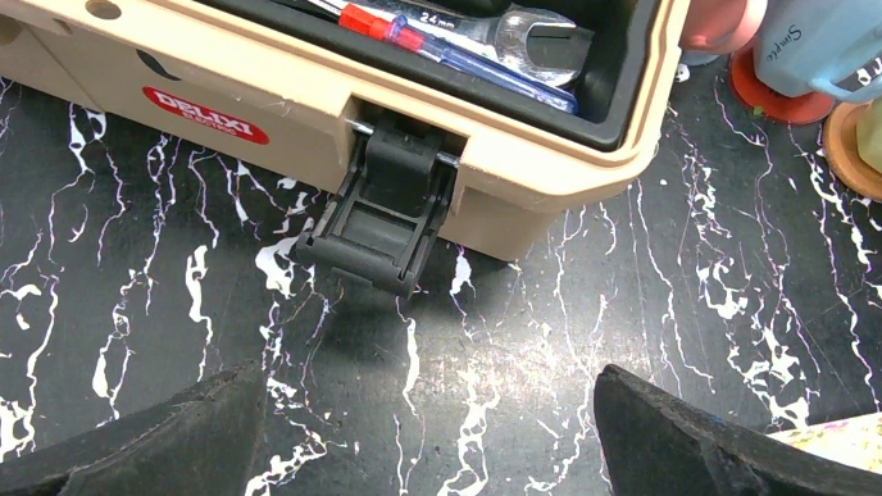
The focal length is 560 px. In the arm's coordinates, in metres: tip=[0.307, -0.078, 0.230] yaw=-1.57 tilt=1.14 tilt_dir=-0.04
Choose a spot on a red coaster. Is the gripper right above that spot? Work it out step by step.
Red coaster: pixel (800, 110)
Spot straight below the gripper: (405, 420)
Error right in the picture ~ 0.305 m
Error up in the picture ~ 0.238 m
Picture right, in the arm's axes = (cos(yaw), sin(yaw)) = (cos(-1.57), sin(-1.57)) = (0.001, -1.000)
Picture up, in the arm's axes = (-sin(yaw), cos(yaw)) = (1.000, 0.001)
Move = error right * picture right + error up * picture up = 0.305 * (0.001, -1.000) + 0.238 * (1.000, 0.001) = (0.238, -0.305) m
New position = tip + move = (0.307, -0.078) + (0.238, -0.305) = (0.545, -0.383) m
Length of the move = sqrt(0.238**2 + (-0.305)**2) = 0.387 m
Lined up (within 0.02 m)? 0.387 >= 0.02, so no
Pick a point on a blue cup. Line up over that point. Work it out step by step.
Blue cup: pixel (826, 32)
Spot straight below the gripper: (405, 420)
Error right in the picture ~ 0.269 m
Error up in the picture ~ 0.246 m
Picture right, in the arm's axes = (cos(yaw), sin(yaw)) = (cos(-1.57), sin(-1.57)) = (0.001, -1.000)
Picture up, in the arm's axes = (-sin(yaw), cos(yaw)) = (1.000, 0.001)
Move = error right * picture right + error up * picture up = 0.269 * (0.001, -1.000) + 0.246 * (1.000, 0.001) = (0.246, -0.269) m
New position = tip + move = (0.307, -0.078) + (0.246, -0.269) = (0.553, -0.347) m
Length of the move = sqrt(0.246**2 + (-0.269)**2) = 0.365 m
Already lined up (within 0.02 m)? 0.365 >= 0.02, so no
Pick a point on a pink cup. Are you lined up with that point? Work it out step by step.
Pink cup: pixel (713, 30)
Spot straight below the gripper: (405, 420)
Error right in the picture ~ 0.205 m
Error up in the picture ~ 0.260 m
Picture right, in the arm's axes = (cos(yaw), sin(yaw)) = (cos(-1.57), sin(-1.57)) = (0.001, -1.000)
Picture up, in the arm's axes = (-sin(yaw), cos(yaw)) = (1.000, 0.001)
Move = error right * picture right + error up * picture up = 0.205 * (0.001, -1.000) + 0.260 * (1.000, 0.001) = (0.260, -0.205) m
New position = tip + move = (0.307, -0.078) + (0.260, -0.205) = (0.567, -0.283) m
Length of the move = sqrt(0.260**2 + (-0.205)**2) = 0.331 m
Lined up (within 0.02 m)? 0.331 >= 0.02, so no
